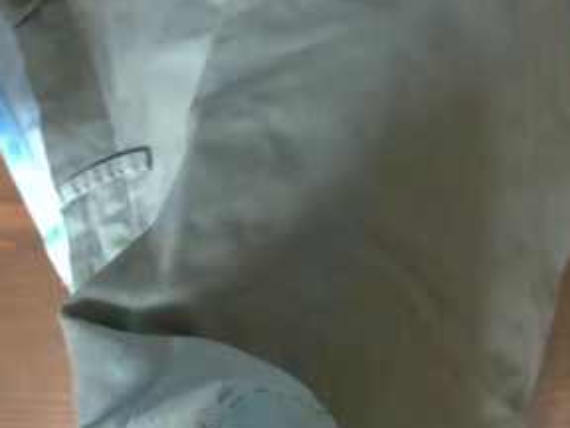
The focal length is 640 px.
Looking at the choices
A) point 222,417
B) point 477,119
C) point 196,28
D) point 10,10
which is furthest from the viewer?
point 10,10

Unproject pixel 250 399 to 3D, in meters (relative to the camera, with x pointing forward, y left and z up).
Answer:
(0.088, 0.005, -0.025)

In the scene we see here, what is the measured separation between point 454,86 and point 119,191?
16.8 centimetres

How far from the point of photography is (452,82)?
225mm

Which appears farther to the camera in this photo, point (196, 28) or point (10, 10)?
point (10, 10)

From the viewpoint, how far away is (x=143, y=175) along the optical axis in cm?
31.0

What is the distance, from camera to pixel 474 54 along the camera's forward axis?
232 mm

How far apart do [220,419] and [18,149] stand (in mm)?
287

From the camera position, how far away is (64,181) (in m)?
0.32

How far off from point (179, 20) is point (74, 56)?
0.06 meters

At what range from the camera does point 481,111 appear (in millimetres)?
227

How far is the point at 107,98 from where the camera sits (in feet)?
1.04

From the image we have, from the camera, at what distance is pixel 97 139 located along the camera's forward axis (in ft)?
1.04

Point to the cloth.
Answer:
(369,167)

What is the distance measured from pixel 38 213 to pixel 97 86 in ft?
0.24

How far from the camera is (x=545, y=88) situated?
245 millimetres

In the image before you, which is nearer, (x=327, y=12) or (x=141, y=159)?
(x=327, y=12)

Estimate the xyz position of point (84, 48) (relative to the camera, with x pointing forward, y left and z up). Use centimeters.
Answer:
(32.1, 10.1, 8.3)
